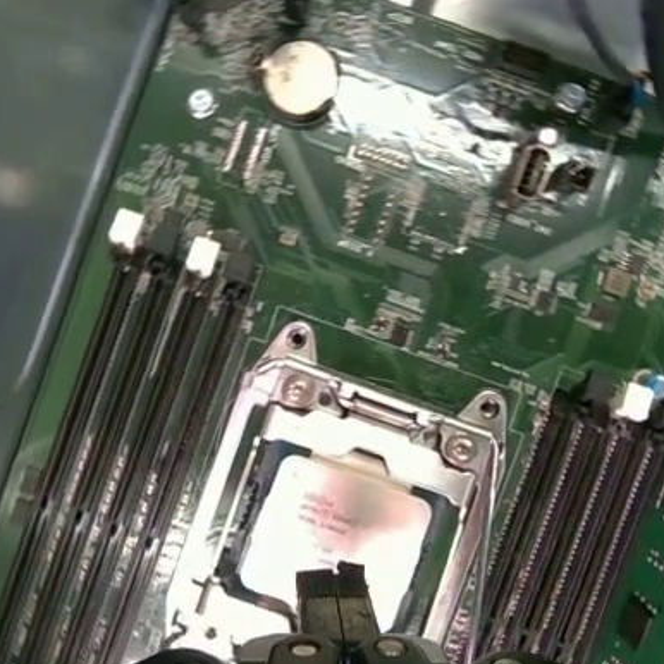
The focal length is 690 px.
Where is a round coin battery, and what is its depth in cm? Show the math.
Pixel: (300, 73)
Opposite edges: (289, 42), (313, 123)
Size in pixels = sqrt((313 - 289)**2 + (123 - 42)**2) = 84 px
Physical size ~ 2.2 cm
Depth = focal length * physical size / size in pixels = 690 * 2.2 / 84 = 18.1 cm
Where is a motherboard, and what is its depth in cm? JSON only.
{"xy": [434, 196], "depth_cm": 18.7}
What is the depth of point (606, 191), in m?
0.187
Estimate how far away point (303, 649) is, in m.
0.104
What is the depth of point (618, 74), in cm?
15.8
